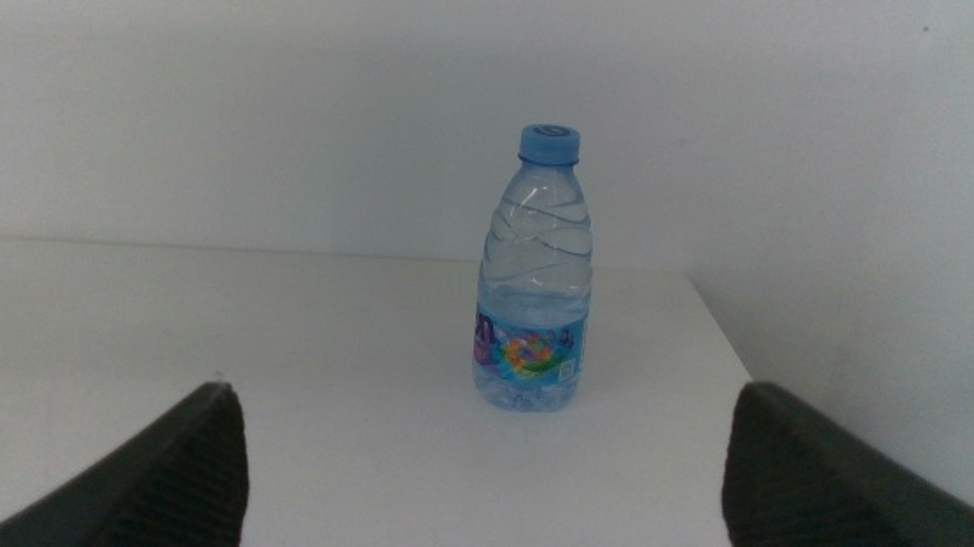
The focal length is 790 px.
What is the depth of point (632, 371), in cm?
53.2
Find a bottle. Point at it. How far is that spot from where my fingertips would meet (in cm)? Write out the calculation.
Where the fingertips would meet: pixel (489, 442), depth ≈ 11.9 cm
Bottle: pixel (534, 282), depth ≈ 43.7 cm
Ahead = object depth − fingertip depth = 43.7 − 11.9 = 31.8 cm
Right of the fingertips ≈ 4.2 cm
Down from the fingertips ≈ -0.4 cm
Total distance = √(ahead² + right² + down²) = √(31.8² + 4.2² + (-0.4)²) = 32.1 cm
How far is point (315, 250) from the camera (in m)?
0.66
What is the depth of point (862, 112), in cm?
61.6
